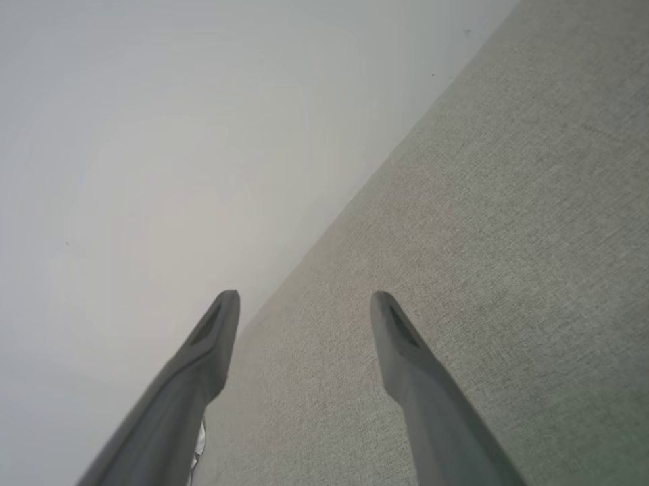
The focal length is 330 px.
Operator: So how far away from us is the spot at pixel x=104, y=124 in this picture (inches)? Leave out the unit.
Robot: 19.0
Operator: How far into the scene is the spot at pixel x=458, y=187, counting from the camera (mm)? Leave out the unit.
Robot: 237
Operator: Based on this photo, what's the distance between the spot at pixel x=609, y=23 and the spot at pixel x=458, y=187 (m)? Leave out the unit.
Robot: 0.123
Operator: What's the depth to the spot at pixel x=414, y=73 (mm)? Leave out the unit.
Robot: 479
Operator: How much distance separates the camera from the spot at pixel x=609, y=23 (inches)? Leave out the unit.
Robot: 7.7
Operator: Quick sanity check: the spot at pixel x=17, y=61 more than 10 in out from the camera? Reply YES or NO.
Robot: YES
